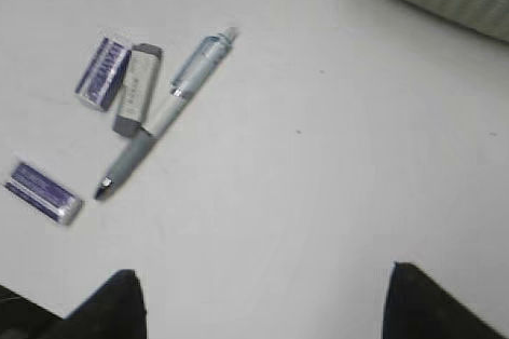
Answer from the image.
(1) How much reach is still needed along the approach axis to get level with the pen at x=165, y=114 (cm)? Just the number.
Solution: 23.1
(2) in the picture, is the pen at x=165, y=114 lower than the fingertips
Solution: no
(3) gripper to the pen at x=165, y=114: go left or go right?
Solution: left
